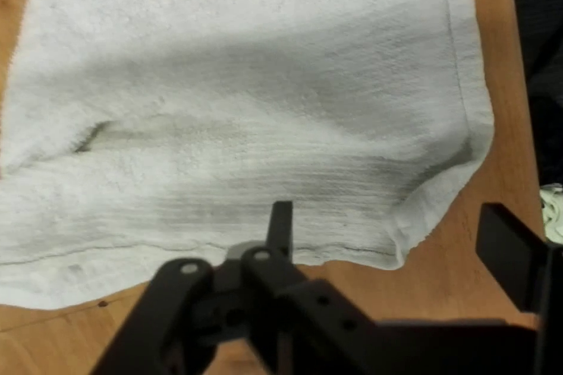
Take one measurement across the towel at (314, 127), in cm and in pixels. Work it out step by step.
Physical size ≈ 27.3 cm
Edge pixels: (0, 127), (492, 127)
Apparent size = 492 − 0 = 492 px
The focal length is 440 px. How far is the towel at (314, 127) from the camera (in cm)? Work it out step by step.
Depth = focal length × physical size ÷ apparent size = 440 × 27.3 ÷ 492 = 24.4 cm
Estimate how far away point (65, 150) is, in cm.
24.1
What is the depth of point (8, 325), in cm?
30.4
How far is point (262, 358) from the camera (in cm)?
11.4
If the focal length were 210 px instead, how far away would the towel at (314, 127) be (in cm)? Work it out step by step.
Depth = focal length × physical size ÷ apparent size = 210 × 27.3 ÷ 492 = 11.7 cm
